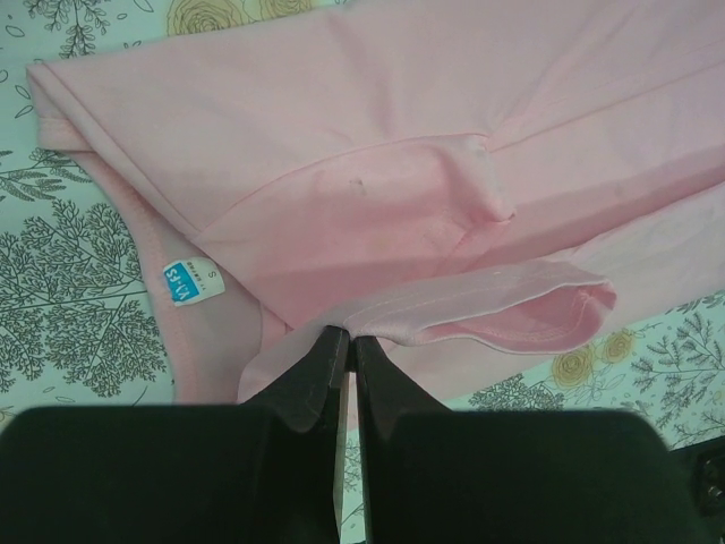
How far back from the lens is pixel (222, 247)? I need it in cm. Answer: 23.2 centimetres
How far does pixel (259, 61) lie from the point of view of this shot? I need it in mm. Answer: 225 millimetres
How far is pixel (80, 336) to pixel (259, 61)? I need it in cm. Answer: 17.2 centimetres
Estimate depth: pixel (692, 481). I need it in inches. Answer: 16.2 inches
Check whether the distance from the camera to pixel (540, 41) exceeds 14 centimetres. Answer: yes
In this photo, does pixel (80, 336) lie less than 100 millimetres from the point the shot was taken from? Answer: no
